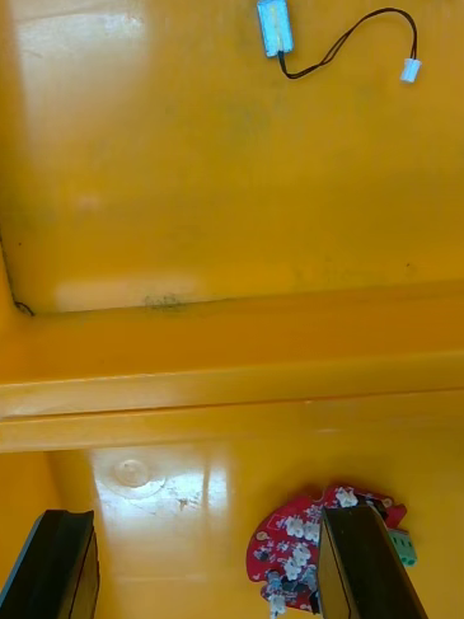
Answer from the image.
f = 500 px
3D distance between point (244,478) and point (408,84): 21 centimetres
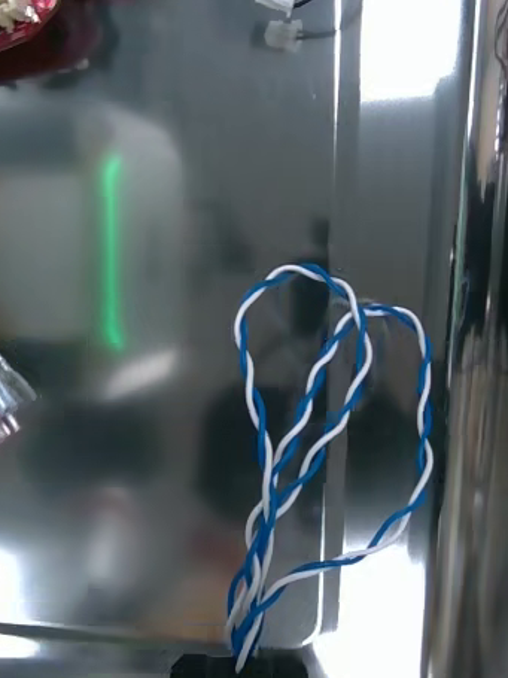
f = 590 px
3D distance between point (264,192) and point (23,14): 7 centimetres
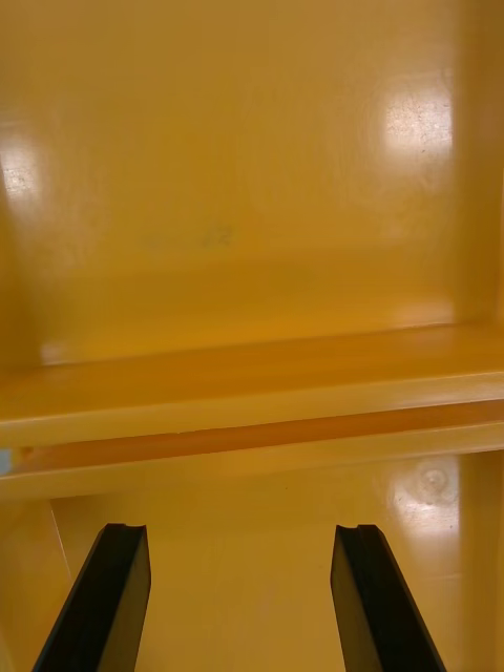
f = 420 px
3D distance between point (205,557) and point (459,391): 20 centimetres
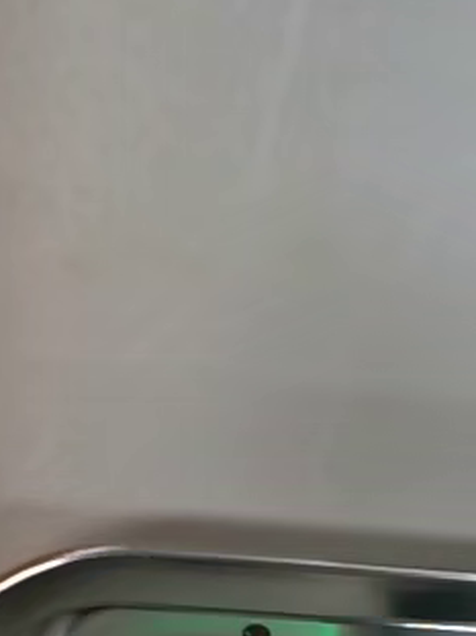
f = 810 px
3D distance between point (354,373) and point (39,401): 7 centimetres
